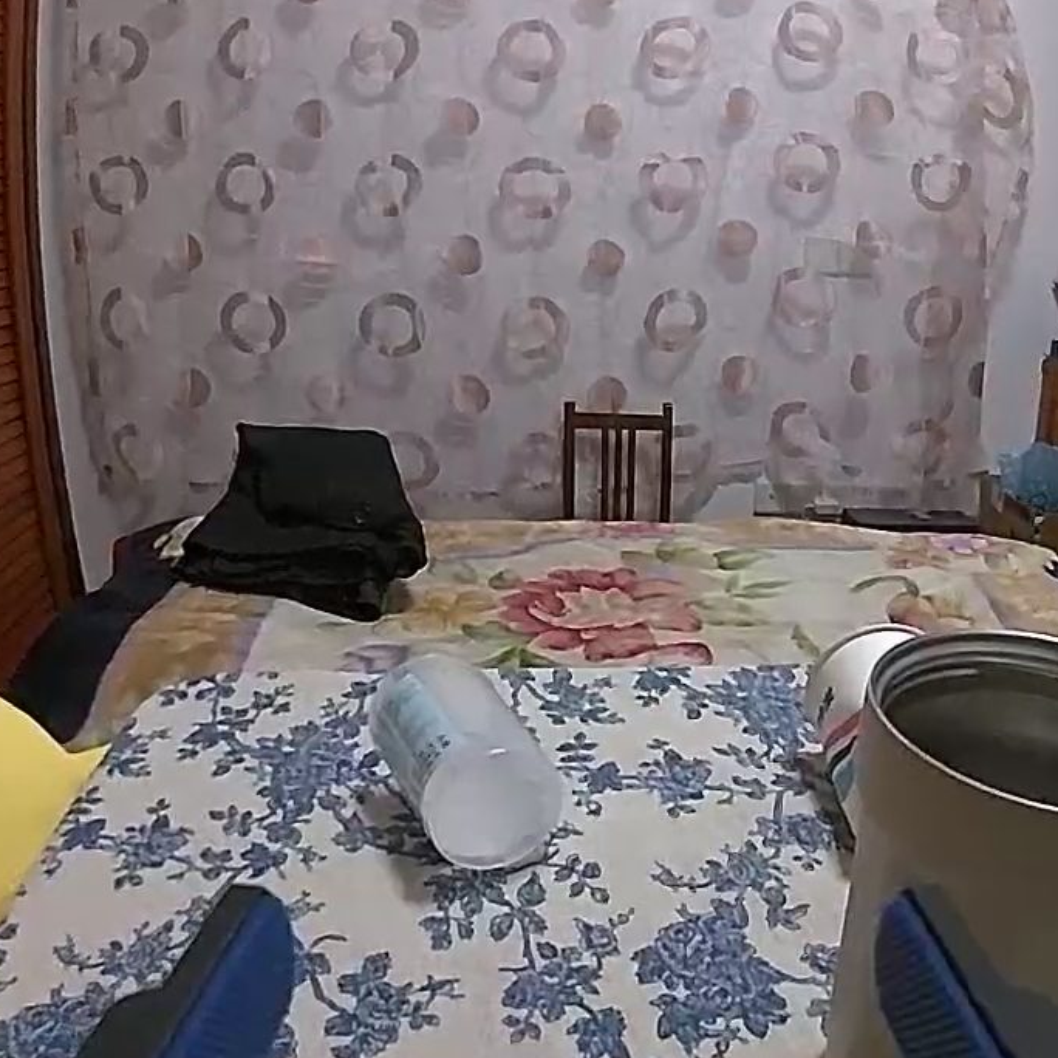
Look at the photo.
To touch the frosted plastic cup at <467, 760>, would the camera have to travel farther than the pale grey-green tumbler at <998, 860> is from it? yes
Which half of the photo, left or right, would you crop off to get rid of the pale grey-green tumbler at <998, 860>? right
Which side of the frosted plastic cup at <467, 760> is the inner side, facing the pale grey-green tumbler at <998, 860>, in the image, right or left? right
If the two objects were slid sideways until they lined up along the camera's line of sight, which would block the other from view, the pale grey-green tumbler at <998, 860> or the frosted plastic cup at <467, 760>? the pale grey-green tumbler
